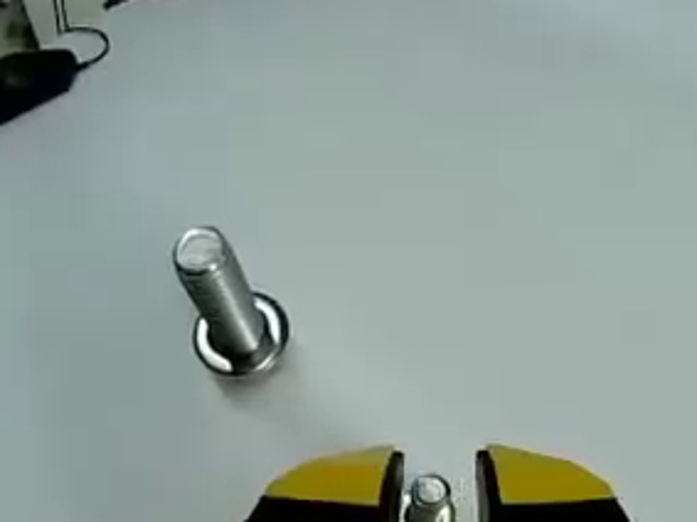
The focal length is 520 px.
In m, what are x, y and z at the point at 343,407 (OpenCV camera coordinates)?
(-0.003, 0.055, 0.190)

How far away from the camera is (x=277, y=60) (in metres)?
0.336

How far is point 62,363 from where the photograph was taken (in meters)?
0.210

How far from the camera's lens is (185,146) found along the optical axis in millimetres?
289

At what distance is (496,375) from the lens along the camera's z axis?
0.191m

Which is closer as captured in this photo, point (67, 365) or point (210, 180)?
point (67, 365)

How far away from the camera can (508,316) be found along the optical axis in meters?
0.206

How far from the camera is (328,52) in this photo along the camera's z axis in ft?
1.107

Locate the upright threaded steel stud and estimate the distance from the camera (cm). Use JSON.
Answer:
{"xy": [225, 304], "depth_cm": 16.5}

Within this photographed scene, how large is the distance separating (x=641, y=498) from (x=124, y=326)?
22.3 centimetres

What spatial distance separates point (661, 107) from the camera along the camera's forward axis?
28.1 cm

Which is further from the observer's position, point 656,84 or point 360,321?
point 656,84

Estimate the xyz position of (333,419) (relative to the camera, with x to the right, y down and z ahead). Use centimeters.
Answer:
(-0.6, 5.9, 18.8)

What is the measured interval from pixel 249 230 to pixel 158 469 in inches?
4.66

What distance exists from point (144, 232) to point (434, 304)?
148 millimetres

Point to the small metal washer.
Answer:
[429,505]

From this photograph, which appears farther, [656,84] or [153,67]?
[153,67]

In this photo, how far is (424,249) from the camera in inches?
9.06

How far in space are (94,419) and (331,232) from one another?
0.448 feet

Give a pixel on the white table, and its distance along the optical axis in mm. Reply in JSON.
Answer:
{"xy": [631, 151], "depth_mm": 258}
